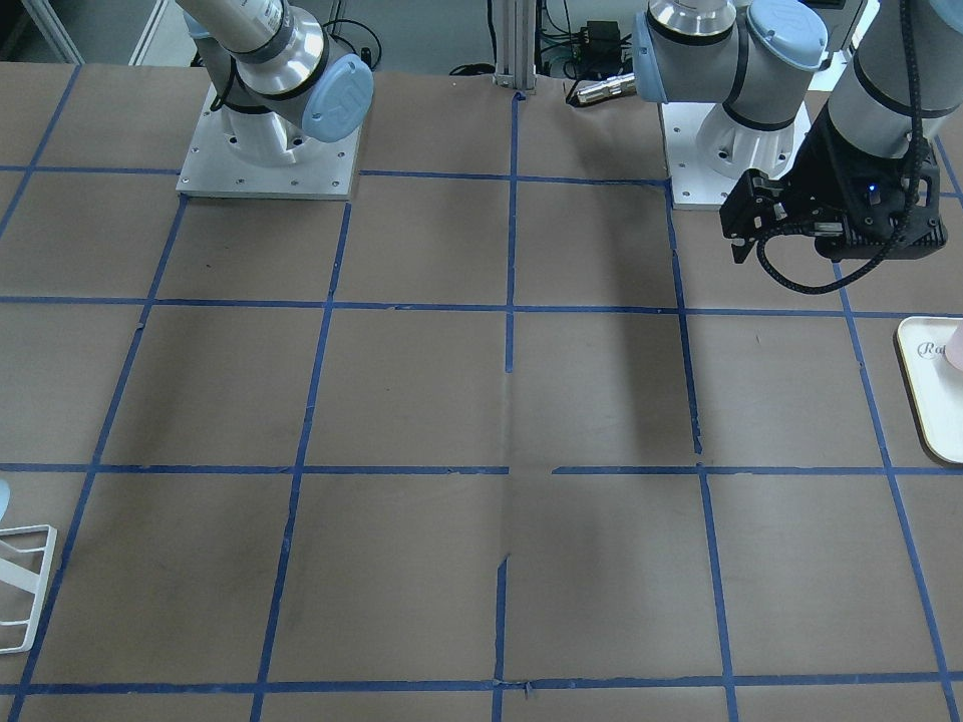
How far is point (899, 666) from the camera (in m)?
0.760
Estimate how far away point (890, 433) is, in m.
0.901
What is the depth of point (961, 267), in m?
1.043
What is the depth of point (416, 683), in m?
0.732
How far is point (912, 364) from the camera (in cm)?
94.6
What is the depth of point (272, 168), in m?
1.053
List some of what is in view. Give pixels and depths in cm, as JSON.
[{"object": "aluminium frame post", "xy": [516, 20], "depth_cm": 109.0}]
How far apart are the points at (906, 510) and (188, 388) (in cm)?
91.0
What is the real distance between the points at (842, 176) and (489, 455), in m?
0.526
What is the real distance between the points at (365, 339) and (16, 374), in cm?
43.5
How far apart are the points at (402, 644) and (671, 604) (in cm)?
29.7
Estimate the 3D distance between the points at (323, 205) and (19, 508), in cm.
54.1
